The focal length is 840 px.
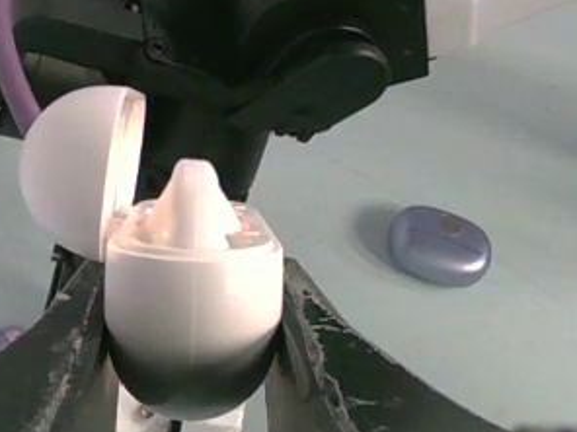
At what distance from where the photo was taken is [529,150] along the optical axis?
623 mm

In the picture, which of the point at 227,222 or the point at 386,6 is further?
the point at 386,6

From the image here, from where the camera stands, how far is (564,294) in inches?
21.89

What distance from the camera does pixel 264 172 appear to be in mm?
558

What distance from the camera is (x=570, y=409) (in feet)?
1.67

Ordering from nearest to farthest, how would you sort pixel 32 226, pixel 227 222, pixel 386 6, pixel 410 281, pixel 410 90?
pixel 227 222, pixel 386 6, pixel 32 226, pixel 410 281, pixel 410 90

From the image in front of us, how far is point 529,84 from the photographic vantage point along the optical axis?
2.179 feet

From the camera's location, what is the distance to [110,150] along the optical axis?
0.11 meters

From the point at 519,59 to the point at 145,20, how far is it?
45.8cm

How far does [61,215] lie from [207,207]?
0.070 ft

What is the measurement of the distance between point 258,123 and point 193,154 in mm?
37

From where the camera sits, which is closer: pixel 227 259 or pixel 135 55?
pixel 227 259

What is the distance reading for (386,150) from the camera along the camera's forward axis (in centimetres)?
59.2

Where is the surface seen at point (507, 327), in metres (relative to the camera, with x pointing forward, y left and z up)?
(0.531, -0.132, -0.068)

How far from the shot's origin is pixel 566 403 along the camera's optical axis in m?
0.51

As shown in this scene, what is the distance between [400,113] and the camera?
0.61 metres

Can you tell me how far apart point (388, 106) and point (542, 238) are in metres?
0.14

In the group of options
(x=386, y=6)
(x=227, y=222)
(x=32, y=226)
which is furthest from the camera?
(x=32, y=226)

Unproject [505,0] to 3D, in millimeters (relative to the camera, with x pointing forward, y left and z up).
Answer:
(286, -72, 73)

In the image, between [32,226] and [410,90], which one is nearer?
[32,226]

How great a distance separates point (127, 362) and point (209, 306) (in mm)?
15

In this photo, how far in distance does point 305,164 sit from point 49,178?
0.46m

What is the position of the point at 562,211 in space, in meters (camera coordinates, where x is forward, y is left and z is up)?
(0.597, -0.186, 0.004)
